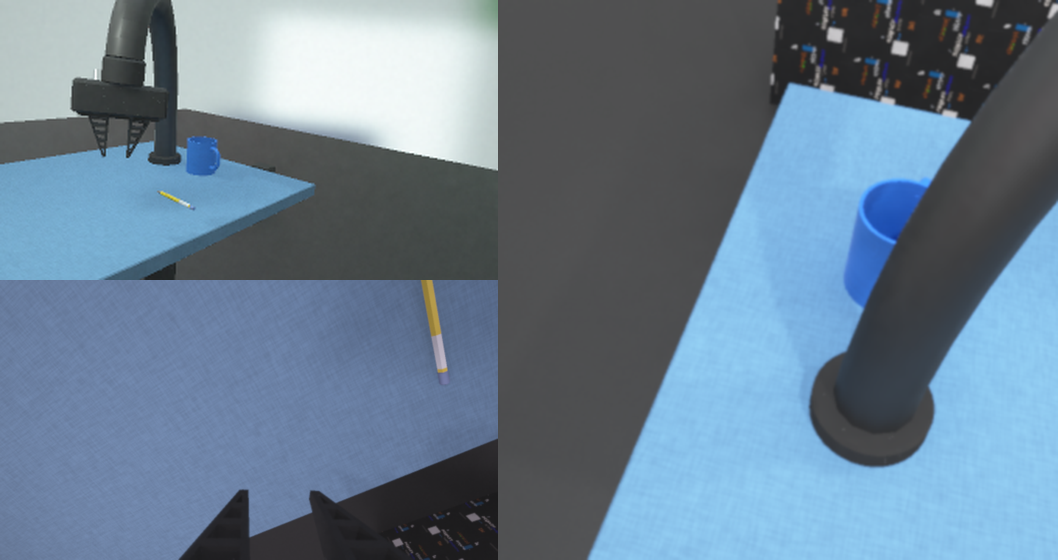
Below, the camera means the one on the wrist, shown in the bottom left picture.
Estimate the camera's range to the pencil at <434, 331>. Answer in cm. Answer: 19.8 cm.
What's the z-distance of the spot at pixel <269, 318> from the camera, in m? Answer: 0.208 m.
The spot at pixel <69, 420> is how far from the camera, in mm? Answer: 259 mm.
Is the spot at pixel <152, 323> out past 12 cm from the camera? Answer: Yes.
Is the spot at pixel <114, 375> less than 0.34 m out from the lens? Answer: Yes.
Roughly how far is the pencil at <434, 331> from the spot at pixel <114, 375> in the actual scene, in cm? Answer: 28.7 cm.
